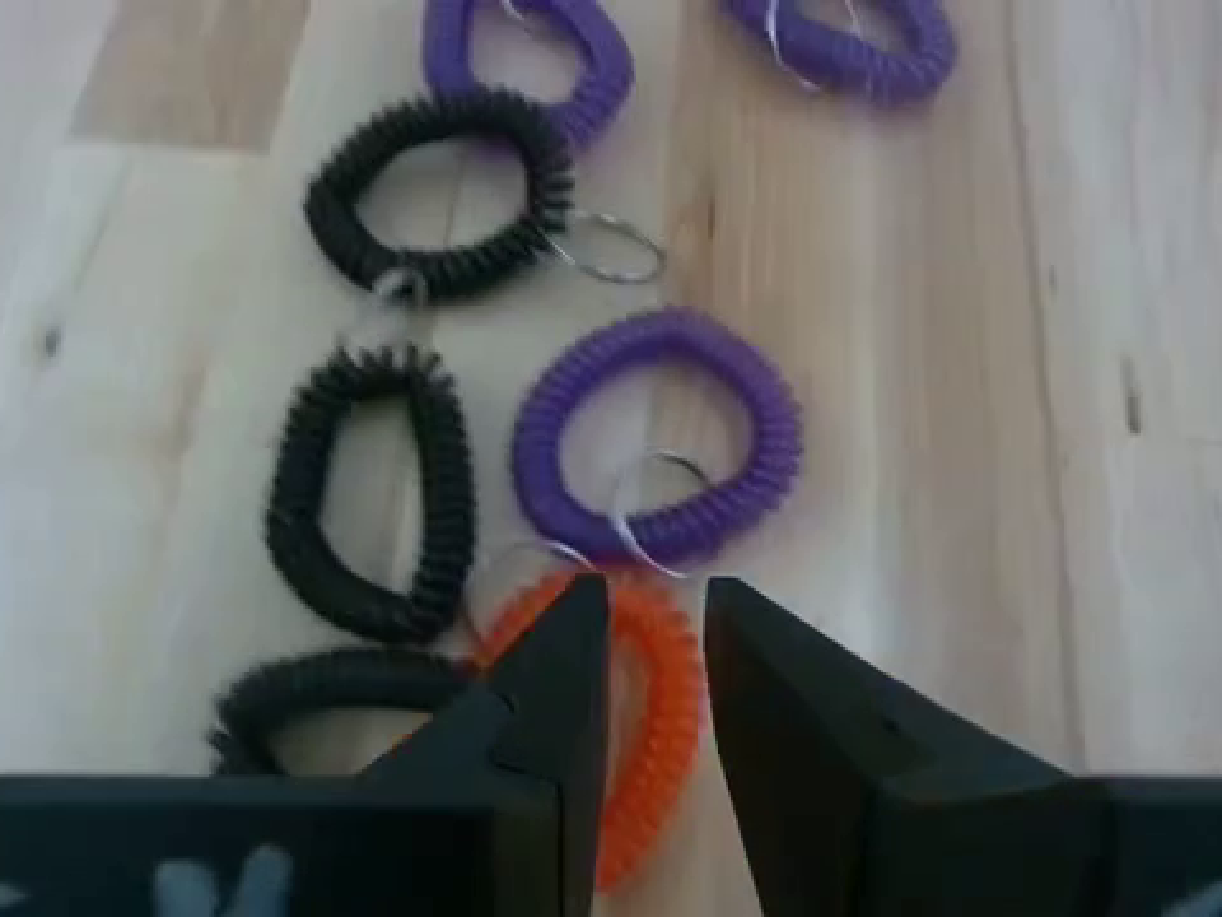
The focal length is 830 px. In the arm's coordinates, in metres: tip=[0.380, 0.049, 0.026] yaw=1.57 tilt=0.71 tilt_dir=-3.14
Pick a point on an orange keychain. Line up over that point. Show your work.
Orange keychain: pixel (653, 638)
Going straight down, the gripper lands at: (638, 642)
Gap right in the picture: about 0.003 m
Gap up in the picture: about 0.001 m
Picture right, in the arm's axes = (cos(yaw), sin(yaw)) = (cos(1.57), sin(1.57)) = (0.001, 1.000)
Picture up, in the arm's axes = (-sin(yaw), cos(yaw)) = (-1.000, 0.001)
Move = gap right * picture right + gap up * picture up = 0.003 * (0.001, 1.000) + 0.001 * (-1.000, 0.001) = (-0.001, 0.003) m
New position = tip + move = (0.380, 0.049) + (-0.001, 0.003) = (0.379, 0.052) m
Length of the move = sqrt((-0.001)^2 + 0.003^2) = 0.003 m
Lined up to begin with (within 0.02 m)? 0.003 < 0.02, so yes
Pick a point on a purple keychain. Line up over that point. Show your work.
Purple keychain: pixel (673, 533)
Going straight down, the gripper lands at: (638, 642)
Gap right in the picture: about 0.007 m
Gap up in the picture: about 0.019 m
Picture right, in the arm's axes = (cos(yaw), sin(yaw)) = (cos(1.57), sin(1.57)) = (0.001, 1.000)
Picture up, in the arm's axes = (-sin(yaw), cos(yaw)) = (-1.000, 0.001)
Move = gap right * picture right + gap up * picture up = 0.007 * (0.001, 1.000) + 0.019 * (-1.000, 0.001) = (-0.019, 0.007) m
New position = tip + move = (0.380, 0.049) + (-0.019, 0.007) = (0.361, 0.056) m
Length of the move = sqrt((-0.019)^2 + 0.007^2) = 0.02025 m
Lined up to begin with (within 0.02 m)? 0.02025 >= 0.02, so no
